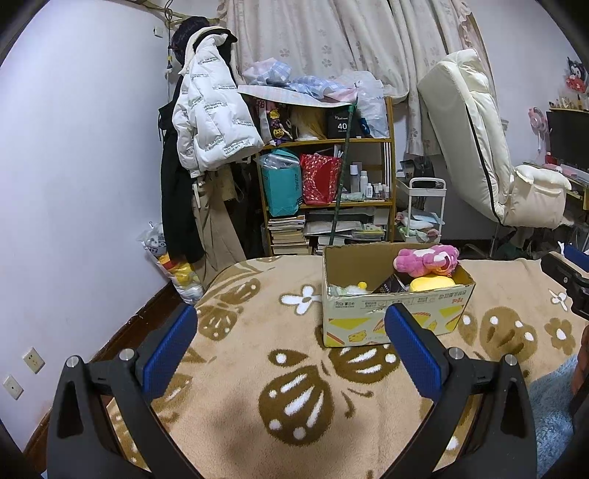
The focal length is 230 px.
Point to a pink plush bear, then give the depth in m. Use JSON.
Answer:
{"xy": [429, 259], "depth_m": 0.316}

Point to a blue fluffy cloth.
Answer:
(552,405)

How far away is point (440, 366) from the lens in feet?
0.185

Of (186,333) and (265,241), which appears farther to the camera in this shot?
(265,241)

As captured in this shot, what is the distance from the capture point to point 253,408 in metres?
0.239

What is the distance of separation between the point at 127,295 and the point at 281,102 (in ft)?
3.937

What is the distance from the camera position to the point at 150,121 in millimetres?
977

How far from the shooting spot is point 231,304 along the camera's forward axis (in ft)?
1.521

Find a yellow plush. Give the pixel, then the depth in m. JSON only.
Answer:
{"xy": [433, 282], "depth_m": 0.312}

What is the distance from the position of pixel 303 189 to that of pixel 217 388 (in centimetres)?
99.4

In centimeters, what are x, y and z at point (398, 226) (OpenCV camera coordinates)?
(55.3, -7.0, 107.4)

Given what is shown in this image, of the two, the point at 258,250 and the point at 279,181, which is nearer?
the point at 279,181

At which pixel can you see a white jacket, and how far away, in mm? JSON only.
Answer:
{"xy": [209, 122], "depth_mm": 742}

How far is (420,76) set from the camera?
86.7cm

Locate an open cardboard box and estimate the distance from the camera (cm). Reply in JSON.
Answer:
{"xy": [372, 320], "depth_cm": 29.3}

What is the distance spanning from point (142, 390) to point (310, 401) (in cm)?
26.9

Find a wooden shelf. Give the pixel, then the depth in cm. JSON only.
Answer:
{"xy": [390, 155], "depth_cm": 102.0}

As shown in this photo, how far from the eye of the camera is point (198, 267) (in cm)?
111.7

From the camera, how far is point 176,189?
3.122 ft

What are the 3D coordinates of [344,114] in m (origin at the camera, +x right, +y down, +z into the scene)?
(0.251, -0.596, 0.944)

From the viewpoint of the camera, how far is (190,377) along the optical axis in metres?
0.285

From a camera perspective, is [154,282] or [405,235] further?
[154,282]

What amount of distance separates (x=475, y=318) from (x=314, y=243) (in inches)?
38.68
